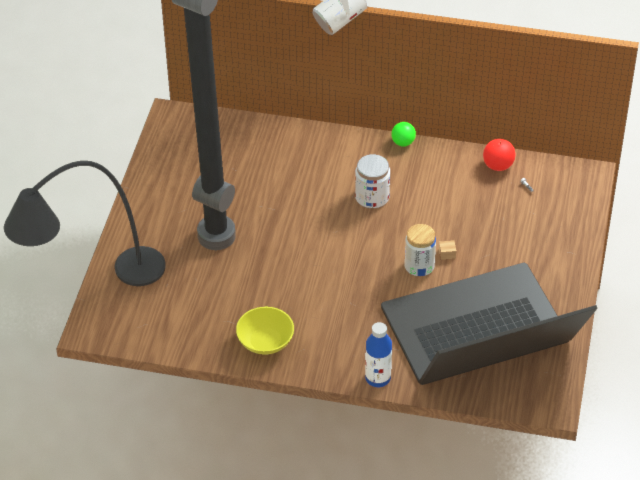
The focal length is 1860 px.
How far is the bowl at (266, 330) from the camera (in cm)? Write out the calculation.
Real size ≈ 12.1 cm
Edges: (236, 330), (293, 330)
Size in the image = 293 - 236 = 57 px
Distance = focal length × real size / size in the image = 1860 × 12.1 / 57 = 394.8 cm
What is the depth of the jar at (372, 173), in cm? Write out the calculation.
Real size ≈ 12.1 cm
Edges: (372, 154), (372, 207)
Size in the image = 207 - 154 = 53 px
Distance = focal length × real size / size in the image = 1860 × 12.1 / 53 = 424.6 cm
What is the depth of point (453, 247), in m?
4.106
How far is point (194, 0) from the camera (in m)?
3.593
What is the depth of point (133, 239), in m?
4.026
